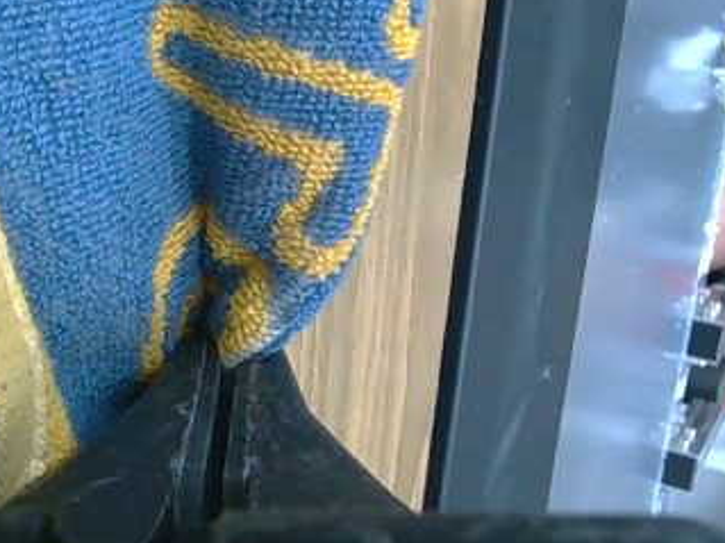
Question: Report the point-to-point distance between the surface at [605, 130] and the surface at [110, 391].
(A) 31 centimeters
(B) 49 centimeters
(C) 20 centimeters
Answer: (A) 31 centimeters

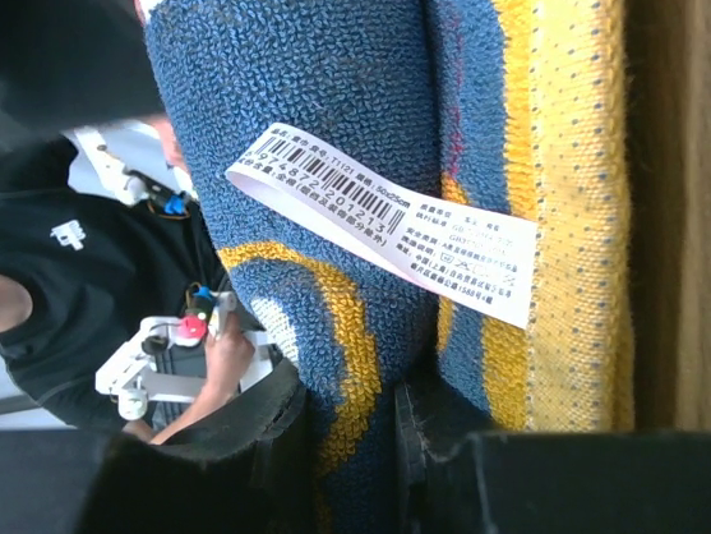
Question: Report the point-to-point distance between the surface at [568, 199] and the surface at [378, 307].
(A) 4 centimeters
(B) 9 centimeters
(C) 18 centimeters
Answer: (A) 4 centimeters

